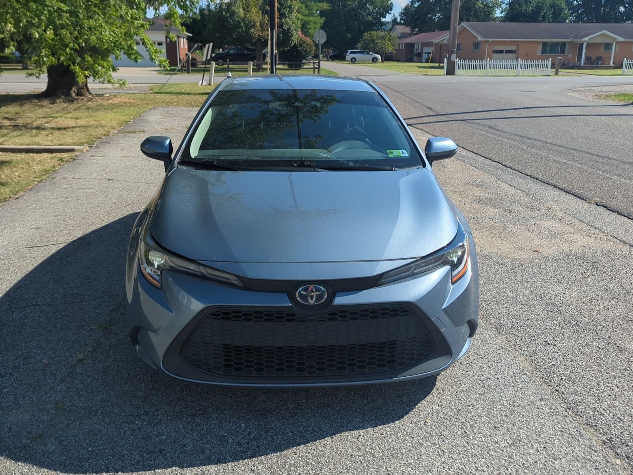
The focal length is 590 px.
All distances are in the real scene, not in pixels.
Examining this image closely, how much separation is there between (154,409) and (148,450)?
325 millimetres

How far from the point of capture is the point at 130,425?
292 cm

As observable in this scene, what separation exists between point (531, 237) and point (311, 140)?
2.77 metres

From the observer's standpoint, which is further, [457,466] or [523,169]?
[523,169]

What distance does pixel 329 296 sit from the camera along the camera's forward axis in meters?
2.73

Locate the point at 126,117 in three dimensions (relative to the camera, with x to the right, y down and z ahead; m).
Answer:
(-4.82, -3.04, 15.09)

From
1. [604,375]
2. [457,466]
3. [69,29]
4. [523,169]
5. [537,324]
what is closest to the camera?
[457,466]

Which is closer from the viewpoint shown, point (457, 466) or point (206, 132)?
point (457, 466)

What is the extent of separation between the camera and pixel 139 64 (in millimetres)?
53820

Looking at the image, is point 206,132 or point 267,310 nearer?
point 267,310

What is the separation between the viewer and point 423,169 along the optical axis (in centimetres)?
394

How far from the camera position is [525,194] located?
7446 millimetres

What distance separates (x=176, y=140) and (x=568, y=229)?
7.85 m

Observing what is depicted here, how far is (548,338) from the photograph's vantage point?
3775mm

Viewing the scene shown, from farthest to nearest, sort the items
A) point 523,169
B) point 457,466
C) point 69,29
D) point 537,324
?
point 69,29 > point 523,169 > point 537,324 > point 457,466

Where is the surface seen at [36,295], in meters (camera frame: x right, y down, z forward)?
(-2.07, 0.43, 4.44)

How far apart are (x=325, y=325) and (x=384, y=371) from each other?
400 millimetres

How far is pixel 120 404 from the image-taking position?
10.1 feet

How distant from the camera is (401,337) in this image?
2.86 meters

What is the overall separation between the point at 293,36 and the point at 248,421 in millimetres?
47002

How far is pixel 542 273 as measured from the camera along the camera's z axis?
15.9 ft

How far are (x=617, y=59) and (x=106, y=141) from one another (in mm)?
65789

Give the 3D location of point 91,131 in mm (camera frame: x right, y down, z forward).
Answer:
(-4815, -2269, 12784)
